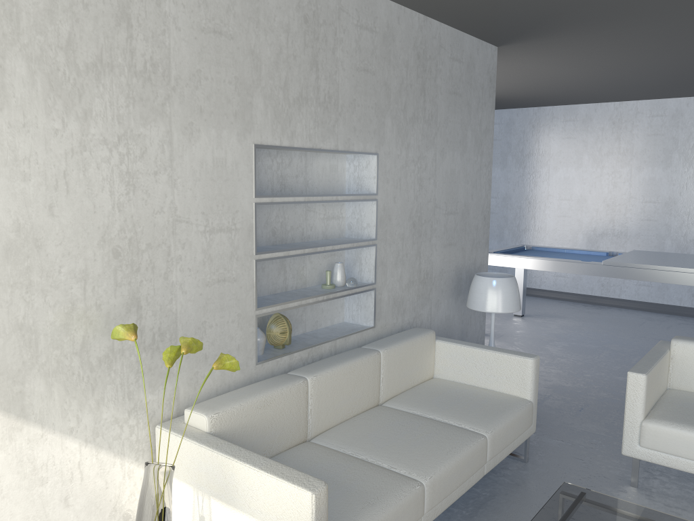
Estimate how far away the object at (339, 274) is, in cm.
332.9
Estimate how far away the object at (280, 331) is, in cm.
298.1
